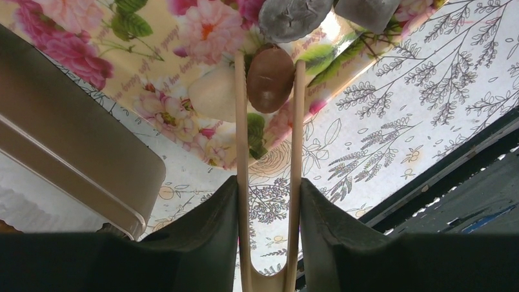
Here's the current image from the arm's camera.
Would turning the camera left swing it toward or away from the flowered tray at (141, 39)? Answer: toward
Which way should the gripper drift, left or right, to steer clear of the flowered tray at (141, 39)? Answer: right
